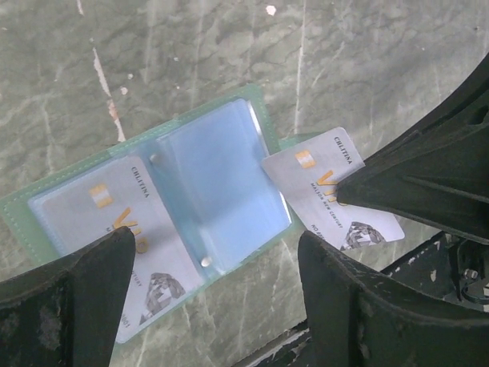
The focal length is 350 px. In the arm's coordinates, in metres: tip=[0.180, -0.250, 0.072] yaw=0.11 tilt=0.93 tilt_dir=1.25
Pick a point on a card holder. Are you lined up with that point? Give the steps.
Card holder: pixel (179, 184)
Where the gripper would land, going straight down: (171, 218)
Gap right in the image ≈ 0.005 m
Gap up in the image ≈ 0.019 m
Image right, in the arm's axes = (cos(yaw), sin(yaw)) = (cos(0.11), sin(0.11)) = (0.994, 0.110)
Image up, in the arm's axes = (-sin(yaw), cos(yaw)) = (-0.110, 0.994)
Move = gap right × image right + gap up × image up = 0.005 × (0.994, 0.110) + 0.019 × (-0.110, 0.994) = (0.003, 0.019) m
Goal = tip + move = (0.180, -0.250) + (0.003, 0.019) = (0.183, -0.231) m
Length of the move = √(0.003² + 0.019²) = 0.019 m
Lined up (within 0.02 m)? 0.019 < 0.02, so yes
